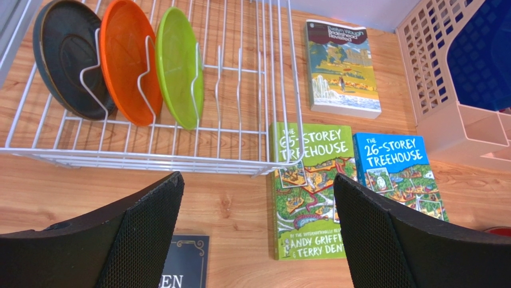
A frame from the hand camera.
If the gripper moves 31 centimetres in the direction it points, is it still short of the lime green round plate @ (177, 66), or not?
no

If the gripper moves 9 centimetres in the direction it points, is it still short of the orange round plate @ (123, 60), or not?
yes

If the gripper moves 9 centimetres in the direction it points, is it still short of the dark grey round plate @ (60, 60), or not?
yes

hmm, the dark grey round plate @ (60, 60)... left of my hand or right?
left

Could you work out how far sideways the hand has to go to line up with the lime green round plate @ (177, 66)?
3.8 inches to the left

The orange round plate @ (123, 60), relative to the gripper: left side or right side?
left

